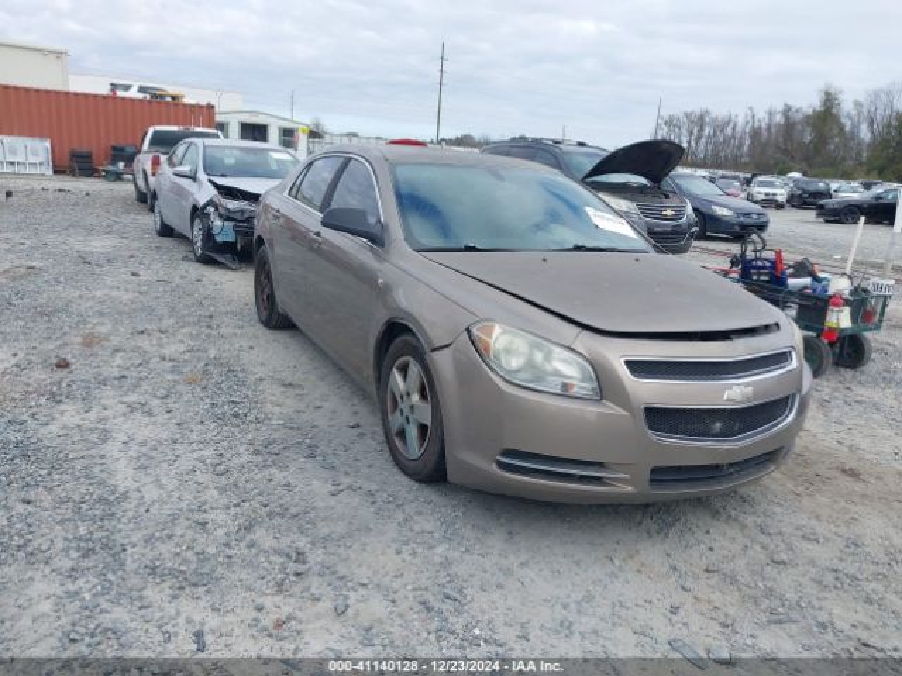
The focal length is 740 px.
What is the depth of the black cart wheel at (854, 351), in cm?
630.1
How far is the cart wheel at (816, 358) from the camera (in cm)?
590.2
